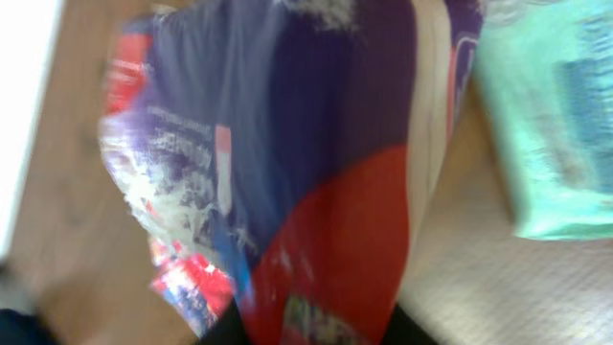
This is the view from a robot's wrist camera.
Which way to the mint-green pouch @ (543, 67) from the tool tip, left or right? Right, as far as I can tell.
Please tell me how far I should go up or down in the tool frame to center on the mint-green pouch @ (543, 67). It's 2.2 inches up in the gripper's frame.
